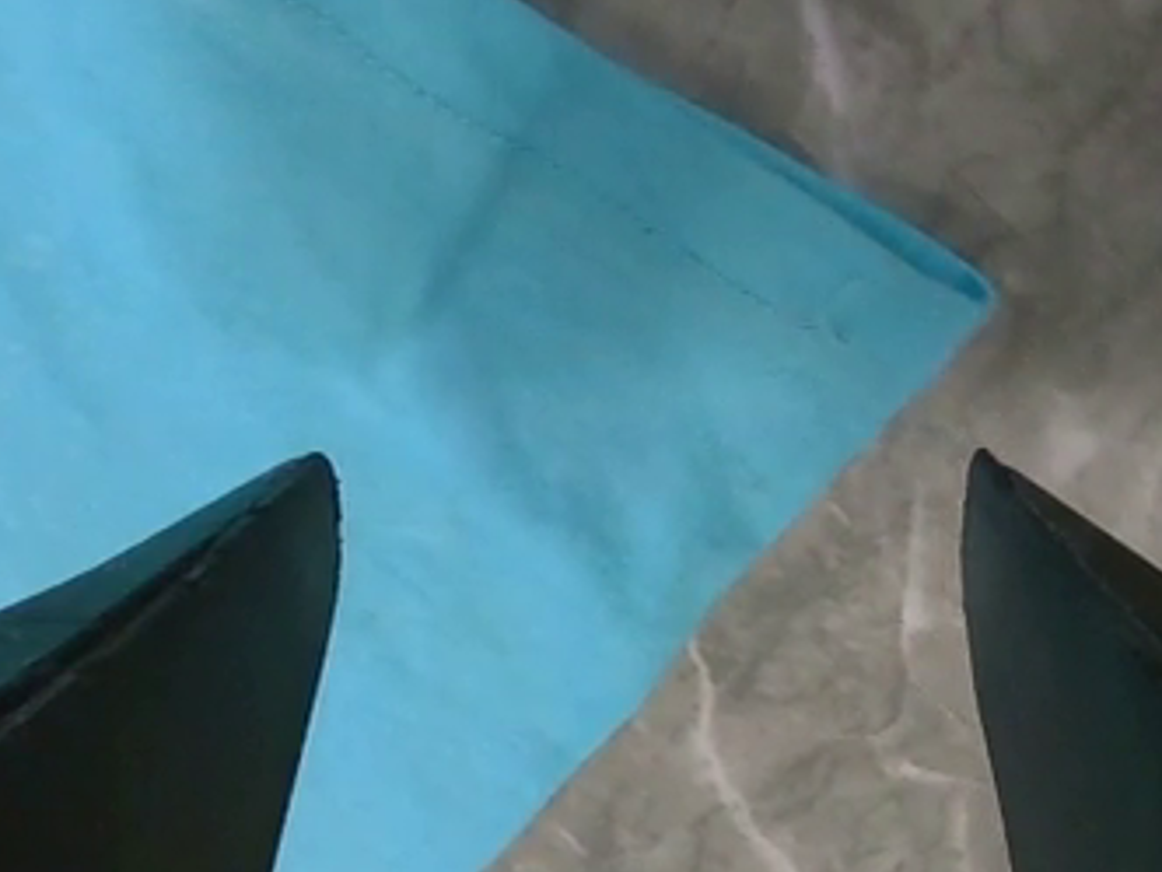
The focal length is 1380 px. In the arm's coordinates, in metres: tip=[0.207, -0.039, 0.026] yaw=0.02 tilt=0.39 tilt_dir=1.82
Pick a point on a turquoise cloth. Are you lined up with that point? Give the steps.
Turquoise cloth: at (29, 173)
Going straight down, the gripper lands at: (666, 401)
Offset right in the picture ~ -0.073 m
Offset up in the picture ~ 0.027 m
Picture right, in the arm's axes = (cos(yaw), sin(yaw)) = (cos(0.02), sin(0.02)) = (1.000, 0.020)
Picture up, in the arm's axes = (-sin(yaw), cos(yaw)) = (-0.020, 1.000)
Move = offset right * picture right + offset up * picture up = -0.073 * (1.000, 0.020) + 0.027 * (-0.020, 1.000) = (-0.074, 0.026) m
Target = tip + move = (0.207, -0.039) + (-0.074, 0.026) = (0.133, -0.013) m
Length of the move = sqrt((-0.074)**2 + 0.026**2) = 0.078 m
Lined up (within 0.02 m)? 0.078 >= 0.02, so no
